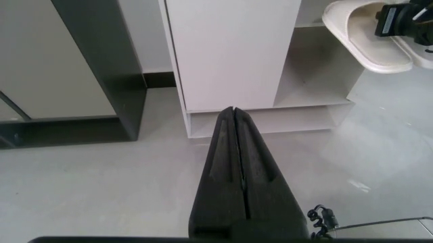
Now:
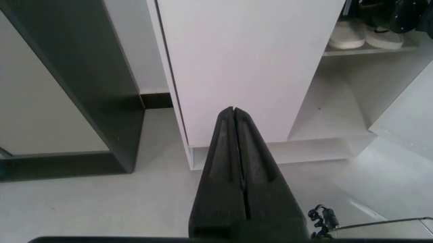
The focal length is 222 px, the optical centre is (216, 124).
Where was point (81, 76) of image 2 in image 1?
[95, 44]
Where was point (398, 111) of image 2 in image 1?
[369, 77]
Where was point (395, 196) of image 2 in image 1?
[372, 159]
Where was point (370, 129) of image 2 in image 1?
[348, 98]
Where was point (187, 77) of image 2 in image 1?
[185, 41]
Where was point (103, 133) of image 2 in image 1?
[112, 98]
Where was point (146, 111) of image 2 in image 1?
[148, 90]
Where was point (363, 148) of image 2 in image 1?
[343, 116]
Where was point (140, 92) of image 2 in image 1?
[143, 71]
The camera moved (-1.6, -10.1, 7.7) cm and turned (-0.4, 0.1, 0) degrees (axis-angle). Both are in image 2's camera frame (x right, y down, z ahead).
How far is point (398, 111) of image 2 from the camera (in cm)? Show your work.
Match in image 1: (369, 77)
Lens distortion: small
Without the rotation = (369, 77) rotated by (0.4, -0.1, 0) degrees = (369, 75)
Disparity in y = 75 − 111 = -36 px
Pixels from centre = 75 − 124 = -49 px
Depth = (focal length × move down − pixels from centre × move ahead) ÷ disparity = (222 × (-10.1) − (-49) × 7.7) ÷ (-36) = (-2242.2 − (-377.3)) ÷ (-36) = -1864.9 ÷ (-36) = 51.8 cm
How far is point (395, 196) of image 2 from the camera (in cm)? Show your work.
Match in image 1: (372, 159)
Lens distortion: small
Without the rotation = (372, 159) rotated by (0.4, -0.1, 0) degrees = (371, 157)
Disparity in y = 157 − 196 = -39 px
Pixels from centre = 157 − 124 = 33 px
Depth = (focal length × move down − pixels from centre × move ahead) ÷ disparity = (222 × (-10.1) − 33 × 7.7) ÷ (-39) = (-2242.2 − 254.1) ÷ (-39) = -2496.3 ÷ (-39) = 64.0 cm
